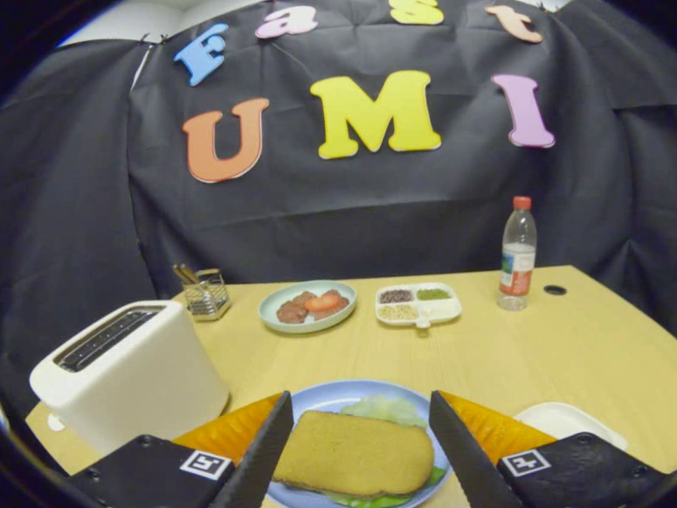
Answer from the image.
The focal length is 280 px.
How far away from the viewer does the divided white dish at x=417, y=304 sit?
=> 50.6 cm
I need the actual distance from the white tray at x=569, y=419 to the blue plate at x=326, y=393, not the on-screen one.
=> 27.9 cm
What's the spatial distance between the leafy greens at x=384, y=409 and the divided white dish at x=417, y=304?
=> 29.2 cm
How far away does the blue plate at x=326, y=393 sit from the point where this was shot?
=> 27.1 cm
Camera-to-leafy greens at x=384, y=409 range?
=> 24.3 cm
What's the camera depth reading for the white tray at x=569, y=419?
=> 16.4 cm
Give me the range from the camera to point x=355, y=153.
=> 77.7 cm
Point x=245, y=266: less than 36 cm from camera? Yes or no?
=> no
